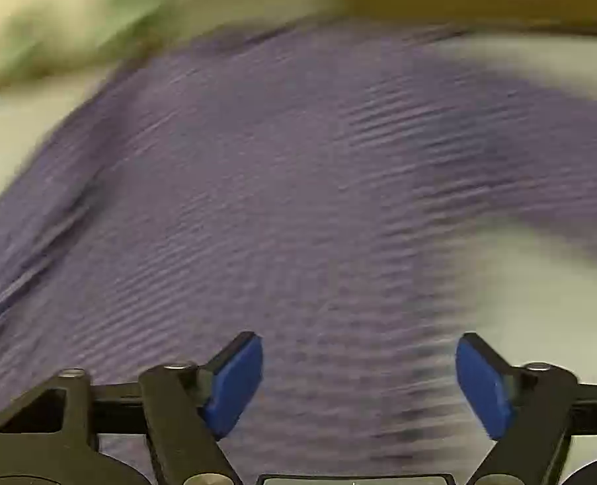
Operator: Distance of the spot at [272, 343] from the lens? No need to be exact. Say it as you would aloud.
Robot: twenty-two centimetres
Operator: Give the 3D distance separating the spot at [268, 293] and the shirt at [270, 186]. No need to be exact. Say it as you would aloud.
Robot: eight centimetres
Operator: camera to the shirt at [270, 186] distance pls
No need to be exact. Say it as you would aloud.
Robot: thirty centimetres
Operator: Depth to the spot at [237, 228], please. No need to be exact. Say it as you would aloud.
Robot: twenty-eight centimetres
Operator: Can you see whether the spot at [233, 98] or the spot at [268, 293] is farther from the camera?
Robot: the spot at [233, 98]
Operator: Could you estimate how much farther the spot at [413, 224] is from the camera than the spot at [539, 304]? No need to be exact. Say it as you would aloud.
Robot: five centimetres
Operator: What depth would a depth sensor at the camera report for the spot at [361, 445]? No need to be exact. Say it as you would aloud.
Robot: seventeen centimetres
